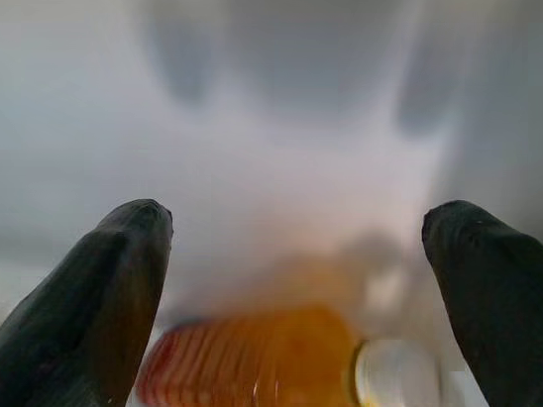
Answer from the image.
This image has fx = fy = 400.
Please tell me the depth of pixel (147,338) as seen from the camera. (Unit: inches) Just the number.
3.3

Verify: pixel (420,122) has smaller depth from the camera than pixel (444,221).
no

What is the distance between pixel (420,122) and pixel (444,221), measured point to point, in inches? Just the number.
2.7

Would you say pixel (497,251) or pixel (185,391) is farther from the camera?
pixel (185,391)

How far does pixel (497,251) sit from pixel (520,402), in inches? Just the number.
1.0

